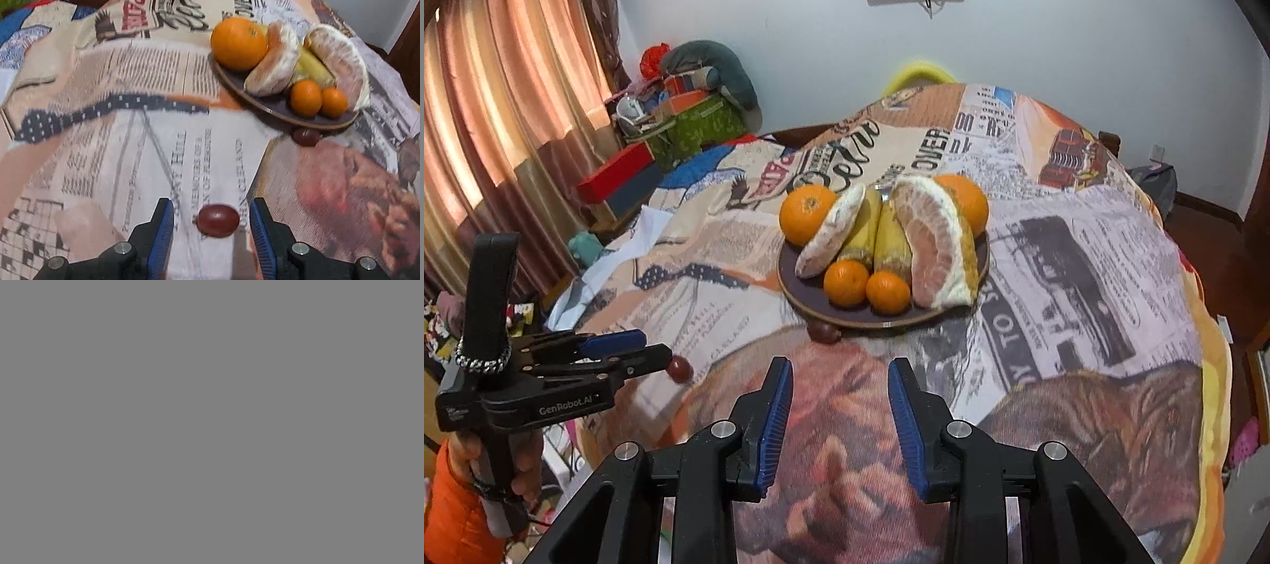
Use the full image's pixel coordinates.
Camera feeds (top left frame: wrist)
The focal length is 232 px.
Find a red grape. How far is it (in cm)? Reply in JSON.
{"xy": [218, 220], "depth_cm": 13.7}
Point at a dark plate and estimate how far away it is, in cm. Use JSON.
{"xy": [273, 109], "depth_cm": 21.9}
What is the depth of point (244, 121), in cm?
21.0
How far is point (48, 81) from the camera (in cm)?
23.1
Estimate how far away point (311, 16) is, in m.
0.46
